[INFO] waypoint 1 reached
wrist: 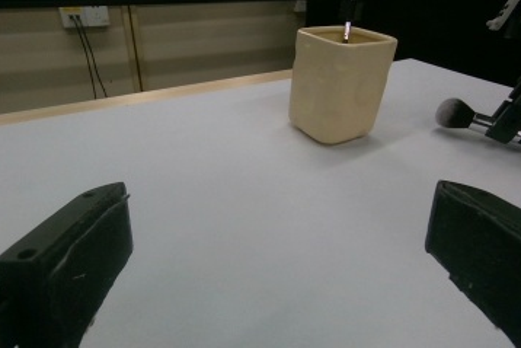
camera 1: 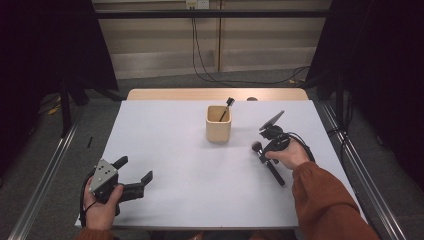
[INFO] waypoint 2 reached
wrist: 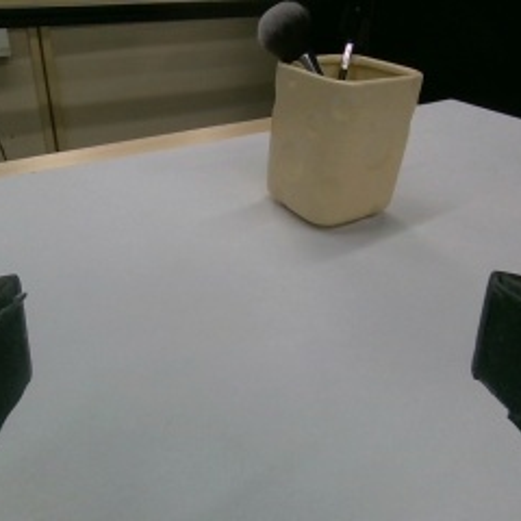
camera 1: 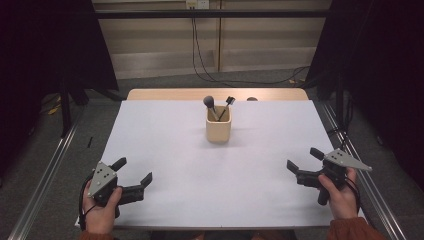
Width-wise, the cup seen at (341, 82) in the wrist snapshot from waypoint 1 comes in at 9.9 cm.
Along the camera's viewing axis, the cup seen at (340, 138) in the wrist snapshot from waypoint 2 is 31.3 cm out.
